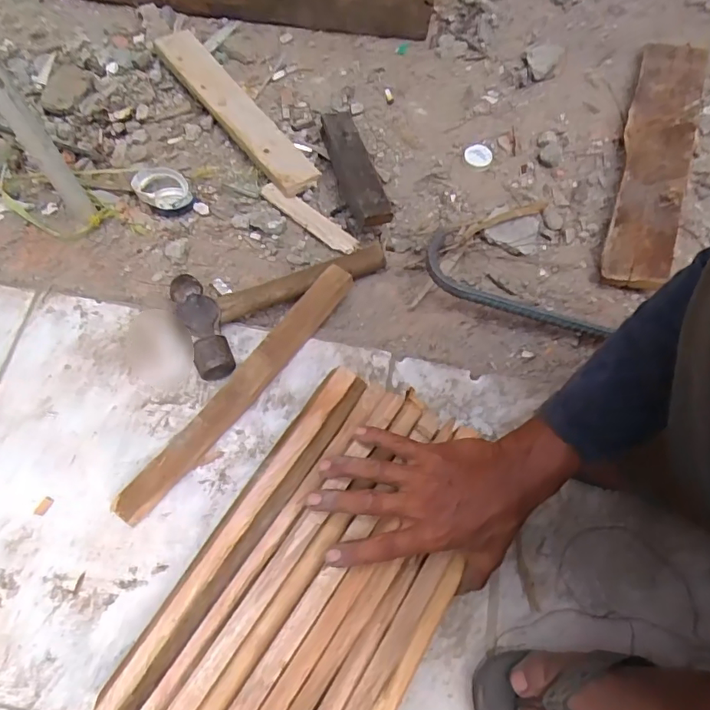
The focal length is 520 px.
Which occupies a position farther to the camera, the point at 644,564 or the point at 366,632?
the point at 644,564

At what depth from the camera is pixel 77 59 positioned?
78.8cm

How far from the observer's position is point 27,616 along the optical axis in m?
0.446

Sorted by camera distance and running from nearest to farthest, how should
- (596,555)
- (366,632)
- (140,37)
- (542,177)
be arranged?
(366,632)
(596,555)
(542,177)
(140,37)

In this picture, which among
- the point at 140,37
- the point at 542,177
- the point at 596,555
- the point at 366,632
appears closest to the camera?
the point at 366,632

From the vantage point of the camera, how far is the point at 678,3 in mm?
884

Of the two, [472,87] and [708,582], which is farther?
[472,87]

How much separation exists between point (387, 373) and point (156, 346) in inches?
9.86

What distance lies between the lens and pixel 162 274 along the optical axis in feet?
1.999

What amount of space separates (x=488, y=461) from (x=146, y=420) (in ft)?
1.111

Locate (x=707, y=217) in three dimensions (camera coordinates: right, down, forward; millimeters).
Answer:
(476, -186, 719)

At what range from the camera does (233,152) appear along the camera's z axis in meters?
0.736

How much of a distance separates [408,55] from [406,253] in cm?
37.3

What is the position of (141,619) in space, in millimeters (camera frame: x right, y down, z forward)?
(-191, 236, 454)

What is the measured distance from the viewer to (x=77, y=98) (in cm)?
75.0

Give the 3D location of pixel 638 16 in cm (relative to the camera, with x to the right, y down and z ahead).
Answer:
(46.2, -55.2, 87.2)

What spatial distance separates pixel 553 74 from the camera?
819mm

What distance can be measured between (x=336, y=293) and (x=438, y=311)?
121mm

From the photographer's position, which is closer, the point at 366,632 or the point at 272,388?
the point at 366,632

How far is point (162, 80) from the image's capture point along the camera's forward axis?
30.66 inches

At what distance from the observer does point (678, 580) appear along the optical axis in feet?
1.612

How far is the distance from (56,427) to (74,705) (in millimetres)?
248

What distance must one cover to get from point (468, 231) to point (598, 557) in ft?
1.350
